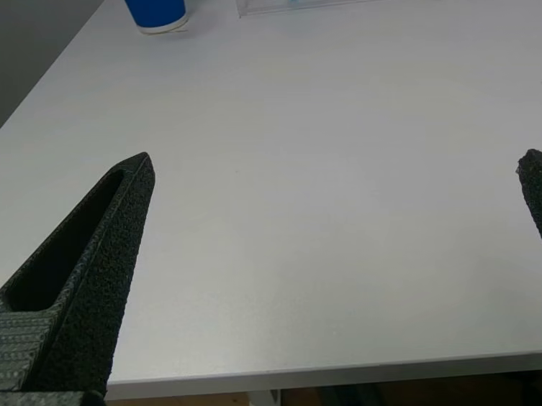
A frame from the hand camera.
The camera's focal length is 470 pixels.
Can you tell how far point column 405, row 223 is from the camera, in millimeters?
268 mm
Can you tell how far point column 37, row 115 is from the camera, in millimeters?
430 mm
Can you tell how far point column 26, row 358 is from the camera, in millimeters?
70 mm
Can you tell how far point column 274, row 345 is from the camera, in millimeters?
230 mm
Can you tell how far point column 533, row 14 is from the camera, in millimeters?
418 mm
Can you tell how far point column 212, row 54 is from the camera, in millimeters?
462 mm
